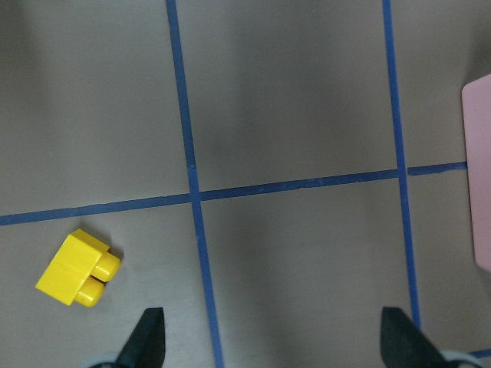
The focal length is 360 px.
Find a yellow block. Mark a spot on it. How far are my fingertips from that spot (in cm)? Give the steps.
Where the fingertips would meet: at (275, 312), depth ≈ 16.0 cm
Yellow block: at (77, 272), depth ≈ 35.1 cm
Forward = object depth - fingertip depth = 35.1 - 16.0 = 19.1 cm
Right of the fingertips ≈ -18.0 cm
Down from the fingertips ≈ 2.9 cm
Distance = √(forward² + right² + down²) = √(19.1² + (-18.0)² + 2.9²) = 26.4 cm
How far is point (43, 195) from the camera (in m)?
0.37
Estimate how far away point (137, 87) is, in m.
0.38
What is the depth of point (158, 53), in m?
0.38
